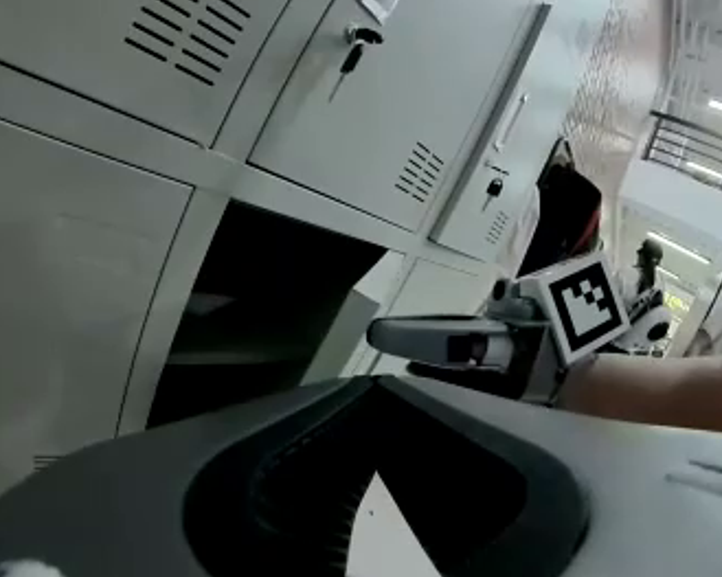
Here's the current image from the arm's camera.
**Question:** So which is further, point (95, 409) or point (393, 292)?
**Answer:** Point (393, 292).

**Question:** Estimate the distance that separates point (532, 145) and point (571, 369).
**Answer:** ~0.469 m.

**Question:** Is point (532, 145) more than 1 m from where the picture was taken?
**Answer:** No.

